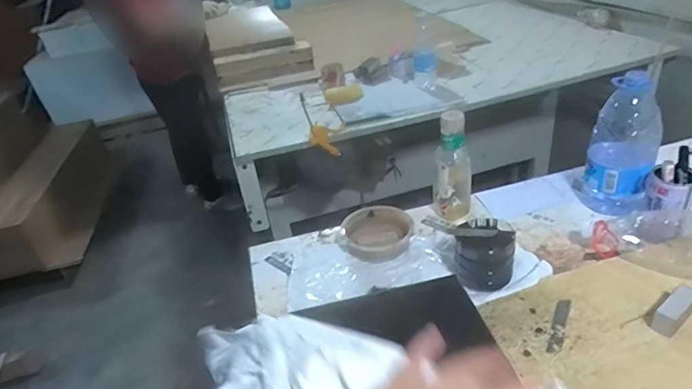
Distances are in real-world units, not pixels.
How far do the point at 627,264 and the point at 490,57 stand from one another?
1058 mm

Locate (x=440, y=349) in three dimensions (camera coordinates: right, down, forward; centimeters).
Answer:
(7.6, 12.6, 38.1)

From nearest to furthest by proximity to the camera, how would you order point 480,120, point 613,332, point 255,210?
1. point 613,332
2. point 255,210
3. point 480,120

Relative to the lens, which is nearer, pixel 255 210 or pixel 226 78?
pixel 255 210

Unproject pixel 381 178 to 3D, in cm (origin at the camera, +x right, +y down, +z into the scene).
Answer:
(13.3, -6.0, 175.6)

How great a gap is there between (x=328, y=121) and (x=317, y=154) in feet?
0.69

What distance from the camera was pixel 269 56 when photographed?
1629mm

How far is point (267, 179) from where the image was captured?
62.75 inches

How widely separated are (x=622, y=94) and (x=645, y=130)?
0.234 ft

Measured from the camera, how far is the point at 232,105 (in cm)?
146.4

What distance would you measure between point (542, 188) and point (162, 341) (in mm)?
1798

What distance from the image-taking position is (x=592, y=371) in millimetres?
581

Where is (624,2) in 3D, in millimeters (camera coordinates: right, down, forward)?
(954, -659, 1592)

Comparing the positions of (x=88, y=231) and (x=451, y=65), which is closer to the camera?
(x=451, y=65)

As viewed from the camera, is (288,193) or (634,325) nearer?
(634,325)

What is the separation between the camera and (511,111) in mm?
1870

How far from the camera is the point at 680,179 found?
28.63 inches

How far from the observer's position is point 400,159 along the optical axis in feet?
6.02

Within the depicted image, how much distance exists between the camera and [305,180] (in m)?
1.63

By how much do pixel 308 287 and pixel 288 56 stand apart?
3.485 ft

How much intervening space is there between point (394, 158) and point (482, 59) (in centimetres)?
47.9

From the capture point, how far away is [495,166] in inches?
79.48

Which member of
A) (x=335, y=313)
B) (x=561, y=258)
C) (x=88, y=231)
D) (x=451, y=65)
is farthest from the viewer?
(x=88, y=231)
